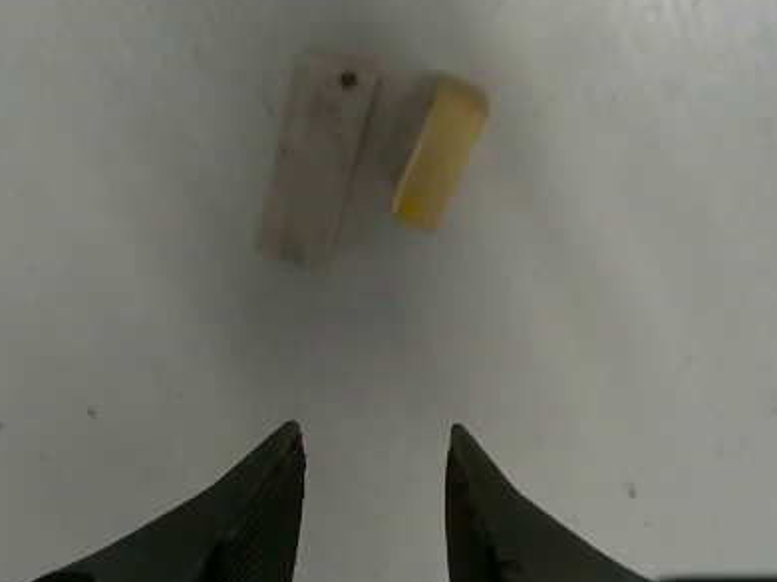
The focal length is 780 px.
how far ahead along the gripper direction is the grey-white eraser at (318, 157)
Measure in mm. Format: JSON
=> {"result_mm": 79}
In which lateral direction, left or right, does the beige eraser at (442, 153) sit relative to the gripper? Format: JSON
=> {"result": "right"}
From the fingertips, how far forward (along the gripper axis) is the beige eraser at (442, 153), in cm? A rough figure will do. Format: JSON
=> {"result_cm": 7}
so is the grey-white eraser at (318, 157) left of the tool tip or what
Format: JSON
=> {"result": true}
